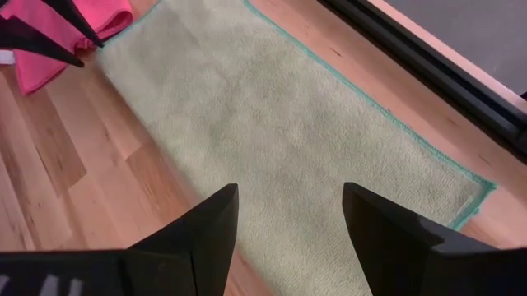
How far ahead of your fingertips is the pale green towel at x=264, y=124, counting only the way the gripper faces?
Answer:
approx. 16.5 cm
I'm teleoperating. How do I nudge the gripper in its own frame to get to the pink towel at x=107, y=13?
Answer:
left 21.3 cm, up 9.9 cm and forward 27.4 cm
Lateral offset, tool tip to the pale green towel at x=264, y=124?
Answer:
left 1.4 cm
